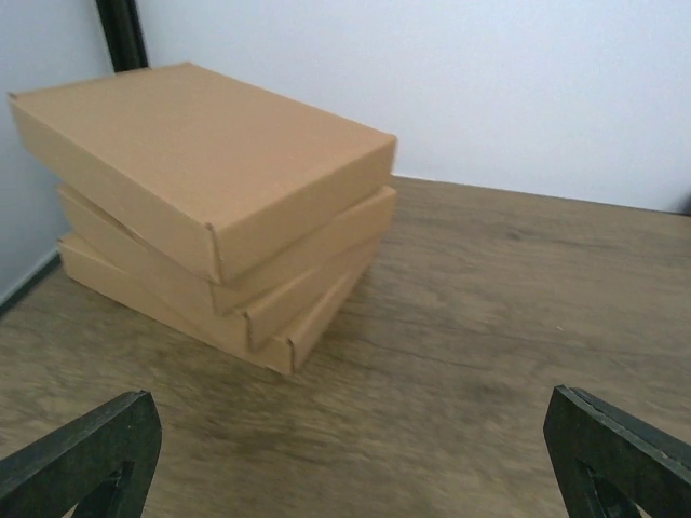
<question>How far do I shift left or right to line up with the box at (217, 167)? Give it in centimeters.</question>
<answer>left by 6.6 centimeters</answer>
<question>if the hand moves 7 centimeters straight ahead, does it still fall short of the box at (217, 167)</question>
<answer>yes</answer>
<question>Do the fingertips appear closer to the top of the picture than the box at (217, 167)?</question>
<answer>no</answer>
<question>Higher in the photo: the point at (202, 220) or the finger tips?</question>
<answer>the point at (202, 220)</answer>
